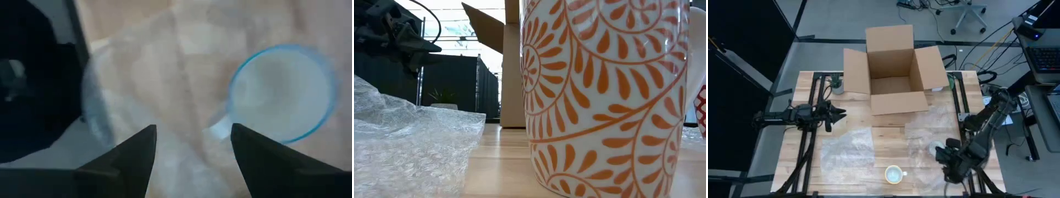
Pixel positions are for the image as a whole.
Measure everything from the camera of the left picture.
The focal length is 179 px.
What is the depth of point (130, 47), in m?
0.266
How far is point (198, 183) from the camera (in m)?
0.274
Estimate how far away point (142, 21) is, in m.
0.257
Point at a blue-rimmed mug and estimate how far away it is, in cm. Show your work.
Pixel: (282, 93)
Edge pixels: (233, 78), (325, 120)
Size in the image = √((325 - 233)² + (120 - 78)²) = 101 px
True size ≈ 13.4 cm
Depth = focal length · true size / size in the image = 179 · 13.4 / 101 = 23.7 cm
